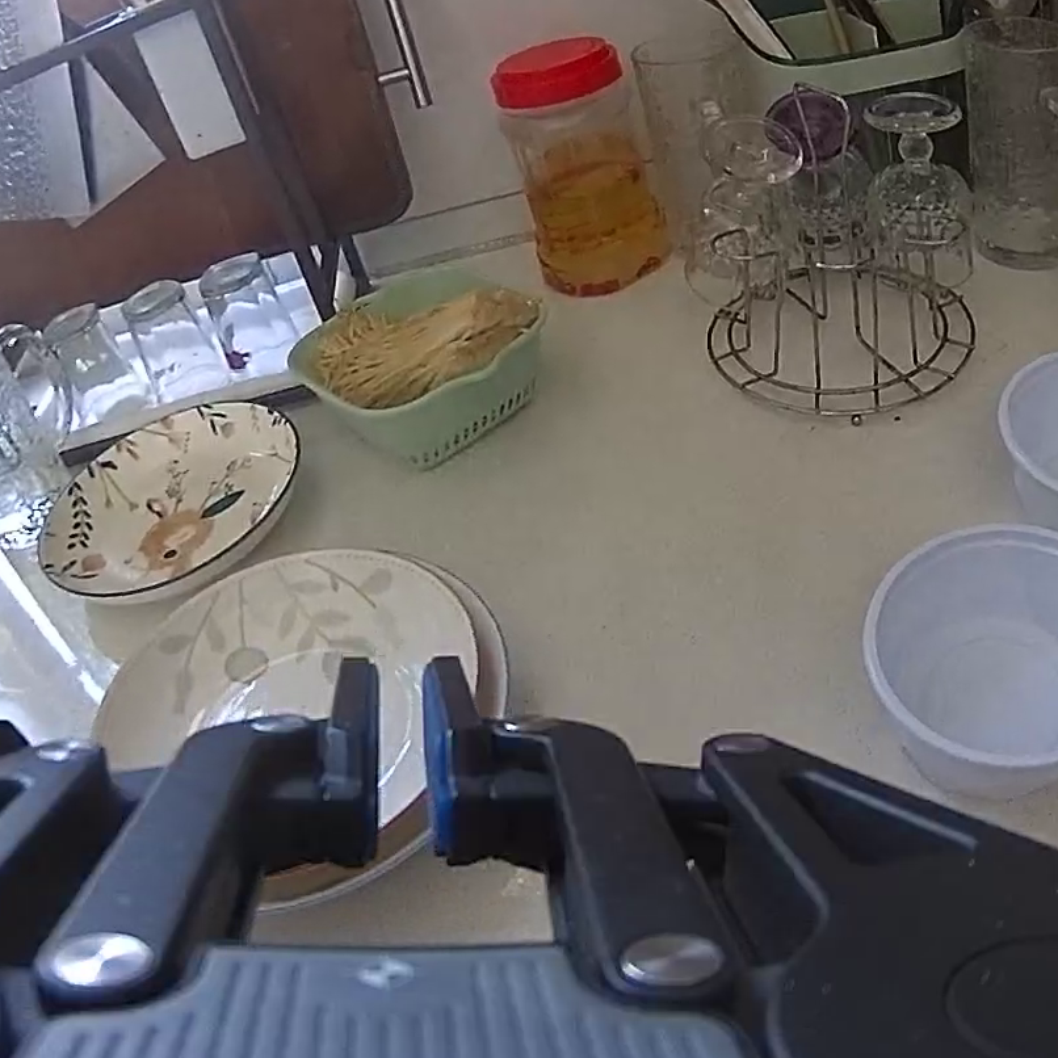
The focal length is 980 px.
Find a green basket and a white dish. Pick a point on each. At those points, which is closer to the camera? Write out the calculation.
Green basket: at (422, 432), depth ≈ 54.8 cm
White dish: at (180, 496), depth ≈ 63.3 cm
Compare the depths: 54.8 < 63.3
Closer: green basket
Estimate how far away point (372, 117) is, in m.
0.659
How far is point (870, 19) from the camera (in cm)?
55.9
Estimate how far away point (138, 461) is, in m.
0.664
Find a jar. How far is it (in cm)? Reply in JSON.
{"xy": [567, 117], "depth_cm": 62.3}
